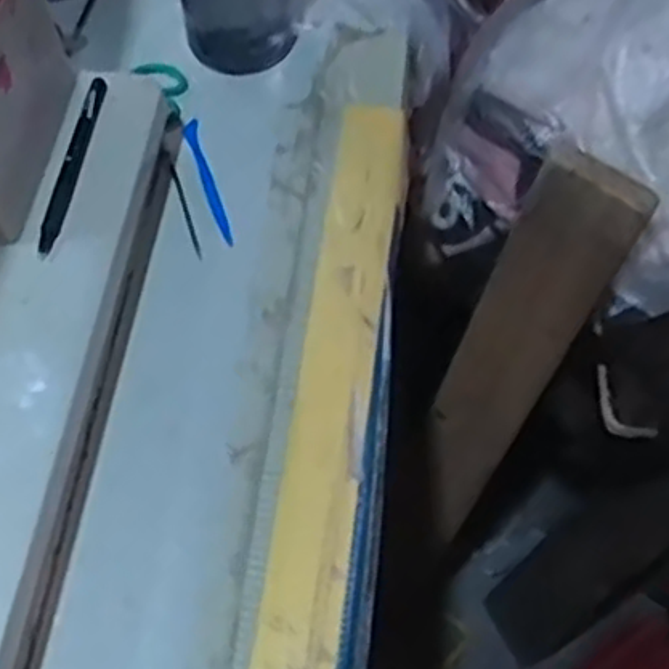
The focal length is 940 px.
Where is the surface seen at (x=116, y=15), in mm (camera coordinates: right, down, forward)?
(-157, -230, 667)

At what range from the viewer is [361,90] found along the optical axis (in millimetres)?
628

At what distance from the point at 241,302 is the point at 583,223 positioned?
23.9 centimetres

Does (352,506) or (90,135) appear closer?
(352,506)

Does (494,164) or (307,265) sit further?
(494,164)

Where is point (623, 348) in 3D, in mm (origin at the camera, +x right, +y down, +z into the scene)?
(204, 10, 681)

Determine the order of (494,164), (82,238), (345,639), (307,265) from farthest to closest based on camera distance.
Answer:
(494,164) > (307,265) > (82,238) > (345,639)

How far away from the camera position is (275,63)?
2.125 ft

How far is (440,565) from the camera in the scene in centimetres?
121.9

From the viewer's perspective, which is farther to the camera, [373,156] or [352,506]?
[373,156]

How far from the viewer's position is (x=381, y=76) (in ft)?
2.083

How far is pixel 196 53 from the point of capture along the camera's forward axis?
63.5cm

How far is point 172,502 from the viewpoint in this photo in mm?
482

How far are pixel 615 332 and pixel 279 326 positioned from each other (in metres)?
0.280

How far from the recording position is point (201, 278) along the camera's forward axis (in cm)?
55.3

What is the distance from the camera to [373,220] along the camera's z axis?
569mm

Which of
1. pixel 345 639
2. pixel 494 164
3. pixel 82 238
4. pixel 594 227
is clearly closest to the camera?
pixel 345 639

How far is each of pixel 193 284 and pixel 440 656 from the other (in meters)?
0.789

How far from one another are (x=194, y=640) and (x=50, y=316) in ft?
0.587

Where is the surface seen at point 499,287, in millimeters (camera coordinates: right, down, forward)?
(121, -34, 699)

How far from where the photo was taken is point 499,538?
1.227m

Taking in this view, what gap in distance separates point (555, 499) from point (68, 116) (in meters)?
0.861

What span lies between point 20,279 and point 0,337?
0.117ft
